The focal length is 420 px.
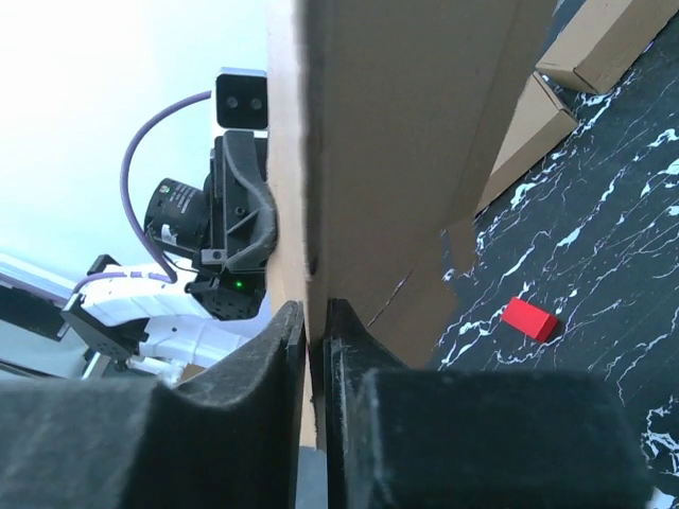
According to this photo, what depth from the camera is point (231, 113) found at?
31.6cm

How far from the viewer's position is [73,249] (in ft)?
2.861

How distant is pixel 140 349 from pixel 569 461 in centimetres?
61.3

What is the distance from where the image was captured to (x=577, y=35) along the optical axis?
51.5cm

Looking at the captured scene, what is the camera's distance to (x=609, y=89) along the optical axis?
1.622 feet

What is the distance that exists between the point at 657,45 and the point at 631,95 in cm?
6.6

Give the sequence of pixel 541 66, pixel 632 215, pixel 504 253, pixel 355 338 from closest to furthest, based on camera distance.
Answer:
pixel 355 338 → pixel 632 215 → pixel 504 253 → pixel 541 66

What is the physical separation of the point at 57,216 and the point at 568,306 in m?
0.911

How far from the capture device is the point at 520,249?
19.76 inches

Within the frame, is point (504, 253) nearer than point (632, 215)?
No

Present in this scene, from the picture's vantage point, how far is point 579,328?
1.261 feet

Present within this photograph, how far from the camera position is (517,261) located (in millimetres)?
498

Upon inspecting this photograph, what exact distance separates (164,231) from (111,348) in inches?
10.97

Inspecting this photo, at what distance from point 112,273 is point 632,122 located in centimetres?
61.3

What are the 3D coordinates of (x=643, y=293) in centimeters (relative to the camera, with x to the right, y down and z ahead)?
(25.6, 2.9, 34.8)

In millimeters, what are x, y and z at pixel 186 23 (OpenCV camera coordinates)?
(-251, -382, 672)

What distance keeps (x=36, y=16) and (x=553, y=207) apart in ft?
2.701

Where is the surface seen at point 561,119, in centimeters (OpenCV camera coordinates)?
(27.4, -17.2, 51.2)

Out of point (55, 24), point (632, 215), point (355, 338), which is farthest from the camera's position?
point (55, 24)

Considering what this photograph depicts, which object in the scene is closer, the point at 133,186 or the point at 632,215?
the point at 632,215

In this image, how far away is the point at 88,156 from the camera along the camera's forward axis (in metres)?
0.776

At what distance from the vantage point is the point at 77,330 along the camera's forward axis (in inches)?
20.64

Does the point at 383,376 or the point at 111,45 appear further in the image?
the point at 111,45
